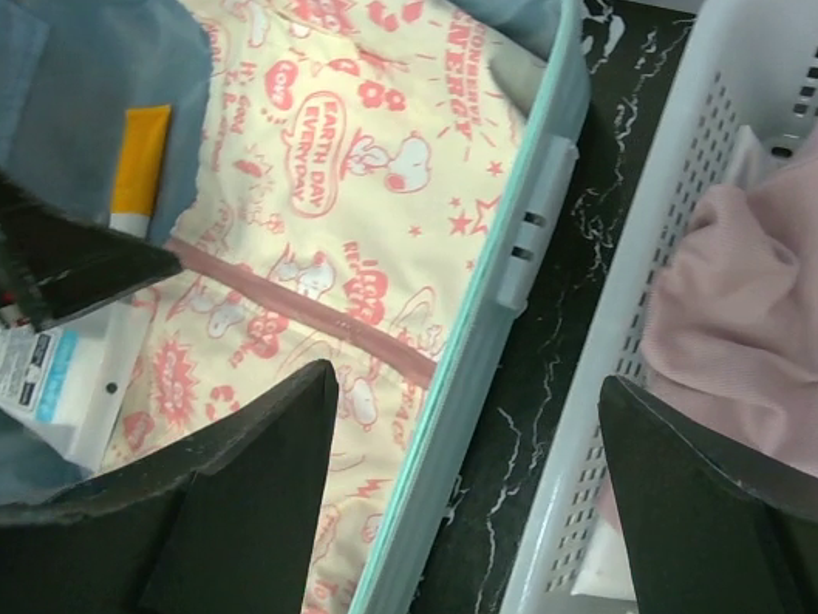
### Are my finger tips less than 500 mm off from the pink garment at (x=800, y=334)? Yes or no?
yes

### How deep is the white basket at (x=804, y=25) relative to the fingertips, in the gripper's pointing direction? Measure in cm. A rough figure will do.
19 cm in the pointing direction.

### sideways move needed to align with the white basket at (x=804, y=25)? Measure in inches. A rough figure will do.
About 6 in to the right.

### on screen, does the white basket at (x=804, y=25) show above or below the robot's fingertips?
In the camera image, the white basket at (x=804, y=25) is above the robot's fingertips.

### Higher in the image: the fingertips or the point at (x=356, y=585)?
The fingertips are higher in the image.

